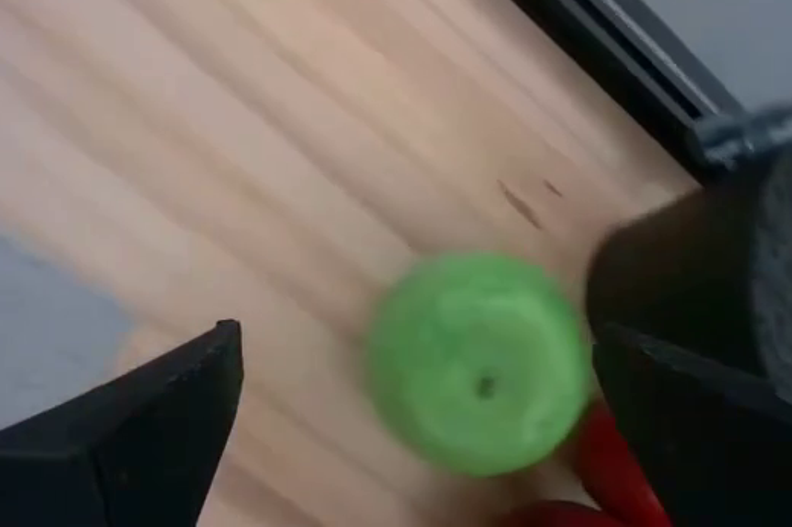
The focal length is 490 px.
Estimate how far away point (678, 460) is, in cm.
8.1
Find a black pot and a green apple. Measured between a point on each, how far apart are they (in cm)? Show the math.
Black pot: at (750, 253), depth ≈ 15.1 cm
Green apple: at (475, 358), depth ≈ 15.0 cm
Offset in the image plane ≈ 9.1 cm
Depth offset = 15.1 − 15.0 = 0.1 cm
Distance = √(offset in the image plane² + depth offset²) = √(9.1² + 0.1²) = 9.1 cm
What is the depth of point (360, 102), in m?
0.219
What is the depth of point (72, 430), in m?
0.061
